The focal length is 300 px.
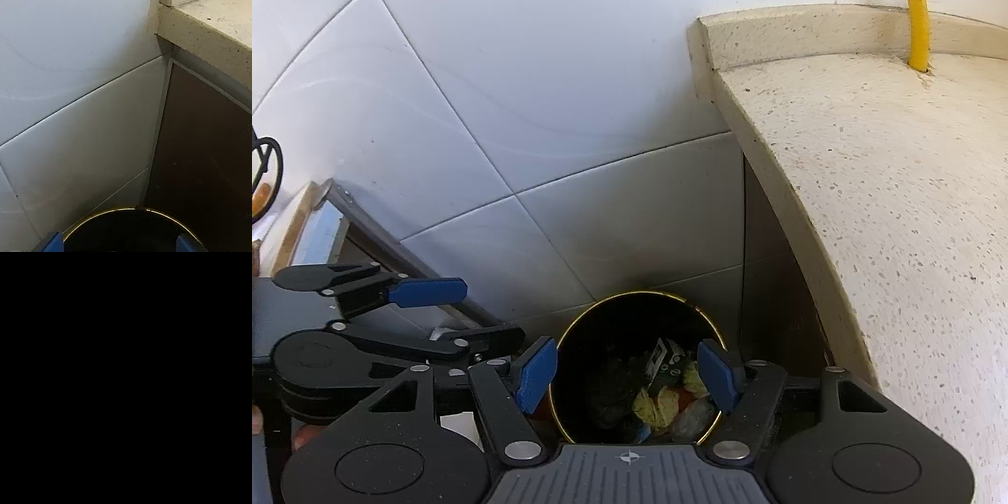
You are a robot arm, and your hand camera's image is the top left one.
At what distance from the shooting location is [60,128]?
303mm

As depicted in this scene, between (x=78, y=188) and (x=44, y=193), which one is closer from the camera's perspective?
(x=44, y=193)

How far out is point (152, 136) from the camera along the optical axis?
45.8 centimetres

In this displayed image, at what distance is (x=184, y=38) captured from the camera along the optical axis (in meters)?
0.298

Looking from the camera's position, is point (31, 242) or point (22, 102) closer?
point (22, 102)

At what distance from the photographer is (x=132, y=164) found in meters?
0.470

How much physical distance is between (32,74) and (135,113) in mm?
177

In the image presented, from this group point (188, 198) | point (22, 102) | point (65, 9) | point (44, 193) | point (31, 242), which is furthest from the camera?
point (188, 198)

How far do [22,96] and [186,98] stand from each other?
21.0cm

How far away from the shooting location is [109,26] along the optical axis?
0.269 m

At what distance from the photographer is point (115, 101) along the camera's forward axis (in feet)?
1.130

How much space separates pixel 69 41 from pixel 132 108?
151mm

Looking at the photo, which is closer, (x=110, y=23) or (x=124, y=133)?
(x=110, y=23)

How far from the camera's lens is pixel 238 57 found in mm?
258

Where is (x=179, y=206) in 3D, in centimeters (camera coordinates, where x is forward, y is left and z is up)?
(52.6, -9.9, -14.7)

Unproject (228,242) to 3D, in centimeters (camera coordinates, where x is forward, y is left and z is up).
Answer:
(45.2, -17.5, -19.2)

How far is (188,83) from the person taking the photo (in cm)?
35.6

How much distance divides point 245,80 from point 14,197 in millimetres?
274

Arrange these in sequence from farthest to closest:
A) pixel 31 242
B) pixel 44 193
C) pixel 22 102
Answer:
pixel 31 242 → pixel 44 193 → pixel 22 102

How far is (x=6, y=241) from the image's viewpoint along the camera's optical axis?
1.126 ft

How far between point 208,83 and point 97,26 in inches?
5.73

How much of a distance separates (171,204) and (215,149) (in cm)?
20.7

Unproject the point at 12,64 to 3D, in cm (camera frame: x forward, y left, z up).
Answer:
(22.0, 8.9, 5.1)
